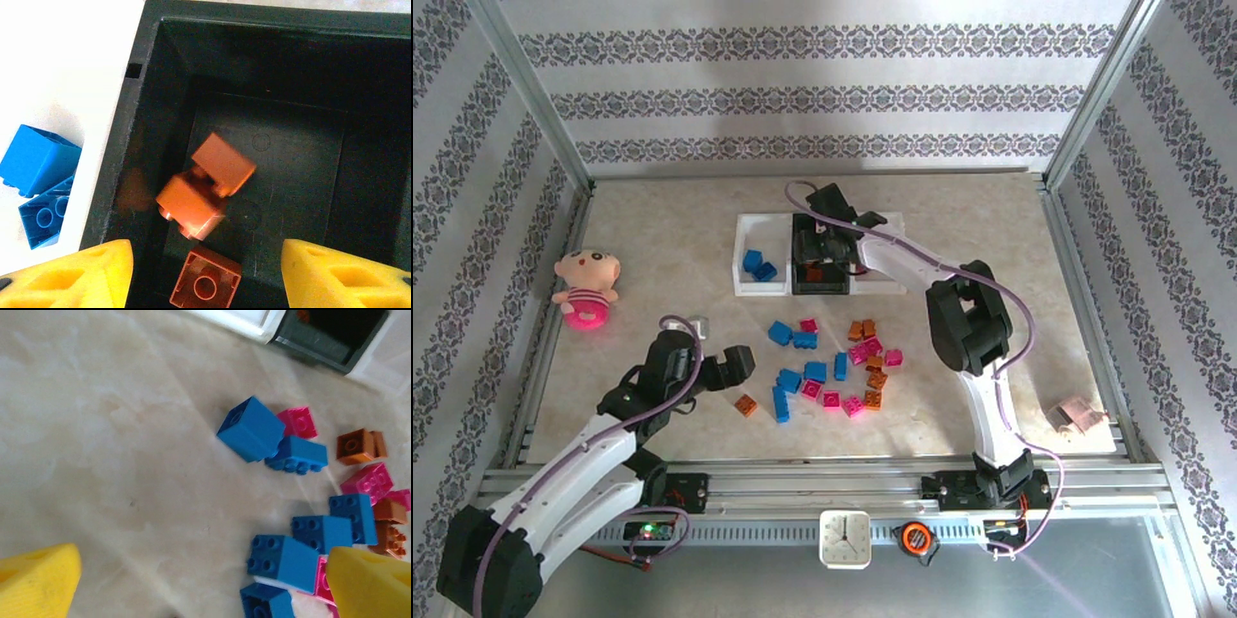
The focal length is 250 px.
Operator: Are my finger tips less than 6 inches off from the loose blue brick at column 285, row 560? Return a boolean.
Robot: true
